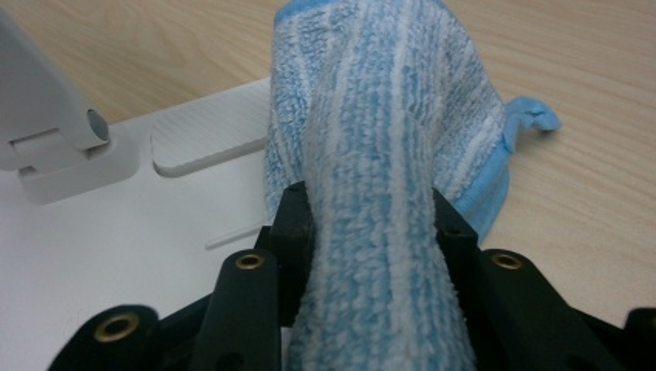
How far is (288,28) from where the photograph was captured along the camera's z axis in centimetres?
11.2

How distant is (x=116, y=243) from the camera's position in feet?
0.489

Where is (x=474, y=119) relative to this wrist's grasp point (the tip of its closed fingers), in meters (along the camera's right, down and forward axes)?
(0.044, -0.030, 0.008)

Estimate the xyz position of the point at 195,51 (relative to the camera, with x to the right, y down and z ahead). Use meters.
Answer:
(-0.089, -0.090, 0.225)

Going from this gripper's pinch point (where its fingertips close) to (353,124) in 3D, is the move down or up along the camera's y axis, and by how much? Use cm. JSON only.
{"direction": "up", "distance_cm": 2.1}

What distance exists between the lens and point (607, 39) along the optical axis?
19.6 centimetres

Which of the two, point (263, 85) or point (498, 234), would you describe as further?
point (263, 85)

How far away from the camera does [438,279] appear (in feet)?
0.214

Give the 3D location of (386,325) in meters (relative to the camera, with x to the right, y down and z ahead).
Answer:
(0.010, 0.024, 0.057)

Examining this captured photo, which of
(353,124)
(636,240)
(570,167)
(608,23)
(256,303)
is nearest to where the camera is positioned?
(256,303)

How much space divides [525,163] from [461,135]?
5.7 centimetres

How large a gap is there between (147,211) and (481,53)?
20.2cm

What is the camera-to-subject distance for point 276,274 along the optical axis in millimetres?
67

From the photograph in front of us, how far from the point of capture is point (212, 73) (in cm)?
21.0

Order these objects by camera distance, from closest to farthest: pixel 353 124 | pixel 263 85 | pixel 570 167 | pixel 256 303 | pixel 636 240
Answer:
1. pixel 256 303
2. pixel 353 124
3. pixel 636 240
4. pixel 570 167
5. pixel 263 85

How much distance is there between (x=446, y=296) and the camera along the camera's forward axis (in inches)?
2.53

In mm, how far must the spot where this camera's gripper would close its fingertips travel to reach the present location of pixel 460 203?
36

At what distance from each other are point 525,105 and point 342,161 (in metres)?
0.117

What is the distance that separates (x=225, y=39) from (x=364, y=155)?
0.196 metres

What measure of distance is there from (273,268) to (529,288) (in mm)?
49

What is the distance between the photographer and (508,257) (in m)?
0.071

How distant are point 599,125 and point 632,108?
22mm

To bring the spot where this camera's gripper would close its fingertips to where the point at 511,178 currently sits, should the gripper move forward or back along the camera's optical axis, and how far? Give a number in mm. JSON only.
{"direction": "forward", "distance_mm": 38}

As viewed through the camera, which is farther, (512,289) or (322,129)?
(322,129)

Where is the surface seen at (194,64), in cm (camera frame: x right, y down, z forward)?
(-8.7, -7.9, 21.8)

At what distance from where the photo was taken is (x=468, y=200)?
0.378ft

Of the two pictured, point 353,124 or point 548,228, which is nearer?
point 353,124
